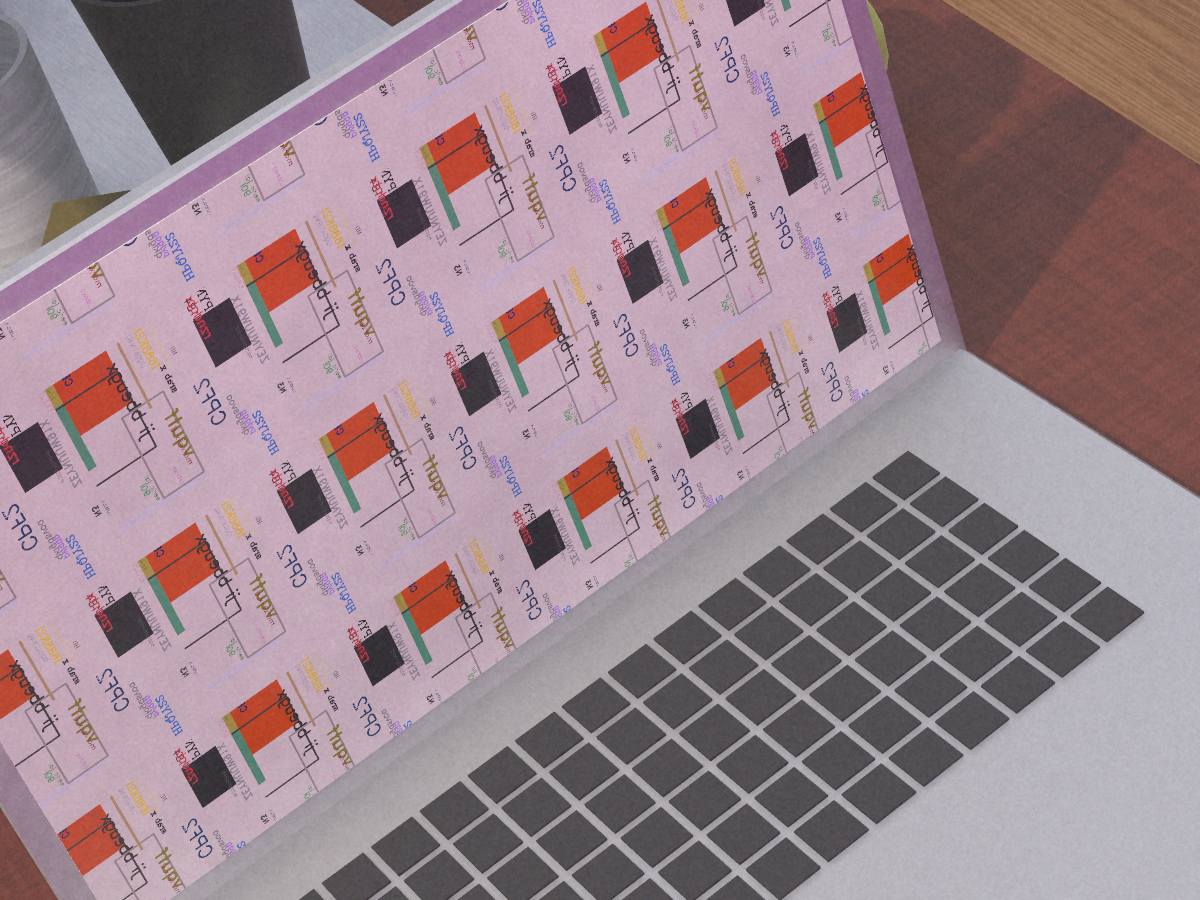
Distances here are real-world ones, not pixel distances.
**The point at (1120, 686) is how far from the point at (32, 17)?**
about 66.7 centimeters

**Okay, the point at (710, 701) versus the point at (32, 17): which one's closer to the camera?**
the point at (710, 701)

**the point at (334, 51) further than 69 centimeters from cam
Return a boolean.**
true

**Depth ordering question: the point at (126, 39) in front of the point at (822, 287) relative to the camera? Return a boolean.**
false

